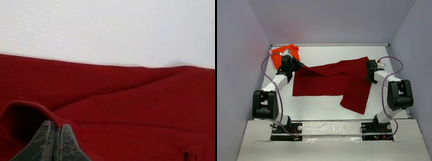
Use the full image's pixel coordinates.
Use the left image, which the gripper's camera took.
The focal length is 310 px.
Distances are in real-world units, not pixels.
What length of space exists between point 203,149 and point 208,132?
0.033 m

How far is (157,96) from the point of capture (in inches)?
16.62

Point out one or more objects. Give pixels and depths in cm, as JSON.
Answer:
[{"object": "red shirt", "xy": [154, 113], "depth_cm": 41.8}]

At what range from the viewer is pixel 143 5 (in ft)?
1.414

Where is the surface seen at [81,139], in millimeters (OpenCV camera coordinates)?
(-28, 64, 325)

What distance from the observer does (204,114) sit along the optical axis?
505mm

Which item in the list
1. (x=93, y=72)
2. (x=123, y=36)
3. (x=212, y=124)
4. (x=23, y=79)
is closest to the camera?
(x=23, y=79)

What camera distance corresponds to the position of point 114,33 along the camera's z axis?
0.385 meters

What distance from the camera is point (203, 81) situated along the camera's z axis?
505 mm

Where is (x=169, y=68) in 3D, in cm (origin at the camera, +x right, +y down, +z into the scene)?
(8.7, -1.7, 45.2)

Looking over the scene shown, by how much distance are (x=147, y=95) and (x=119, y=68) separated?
5.7cm

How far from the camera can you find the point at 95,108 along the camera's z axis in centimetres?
34.3

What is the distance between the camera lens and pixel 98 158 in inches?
13.43

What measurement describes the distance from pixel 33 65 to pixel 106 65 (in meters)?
0.103

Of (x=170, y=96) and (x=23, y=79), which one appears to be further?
(x=170, y=96)

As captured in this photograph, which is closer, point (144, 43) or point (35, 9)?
point (35, 9)

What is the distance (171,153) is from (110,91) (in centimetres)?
14.2

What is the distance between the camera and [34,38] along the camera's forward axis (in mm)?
303
